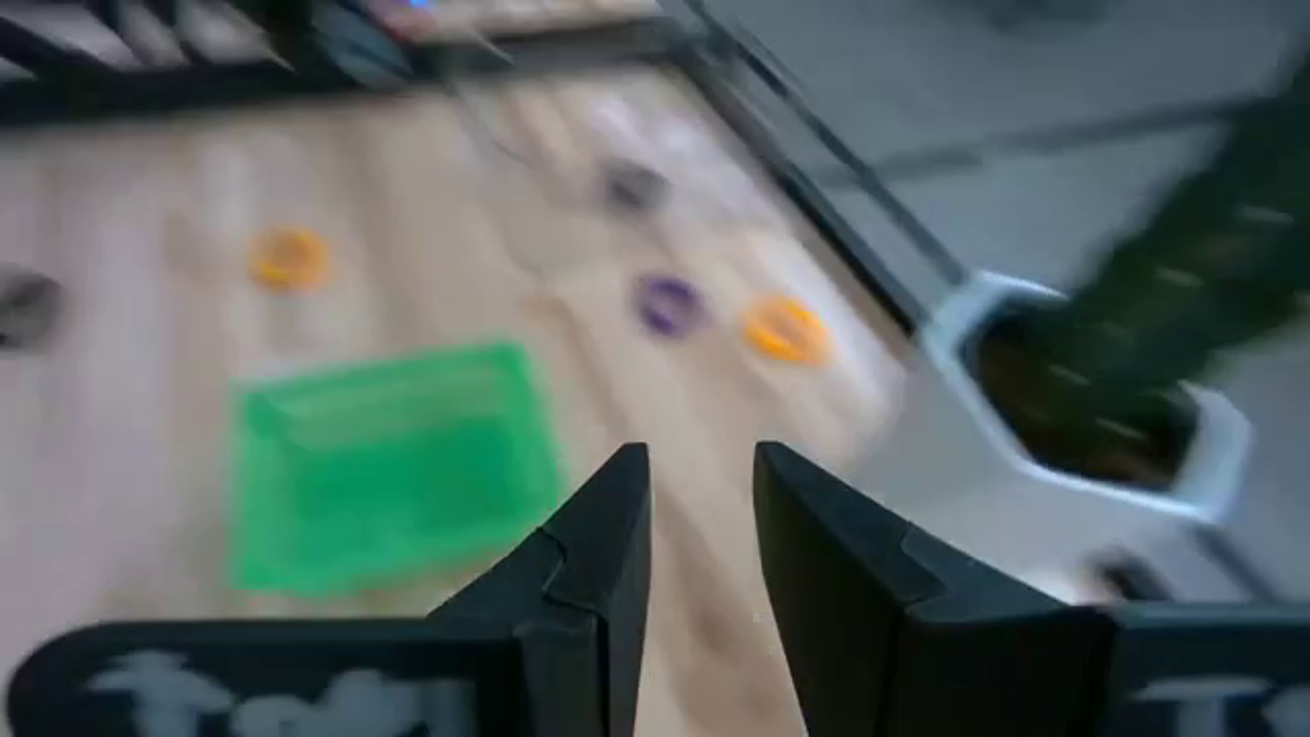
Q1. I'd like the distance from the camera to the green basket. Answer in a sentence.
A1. The distance between the lens and the green basket is 15.3 inches.

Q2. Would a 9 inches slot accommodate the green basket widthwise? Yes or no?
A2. yes

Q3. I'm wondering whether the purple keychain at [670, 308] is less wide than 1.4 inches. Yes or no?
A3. no

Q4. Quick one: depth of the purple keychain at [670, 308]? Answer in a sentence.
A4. The z-distance from the camera to the purple keychain at [670, 308] is 19.5 inches.

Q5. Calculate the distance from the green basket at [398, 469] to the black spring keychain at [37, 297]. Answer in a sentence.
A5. A string stretched from the green basket at [398, 469] to the black spring keychain at [37, 297] would measure 10.9 inches.

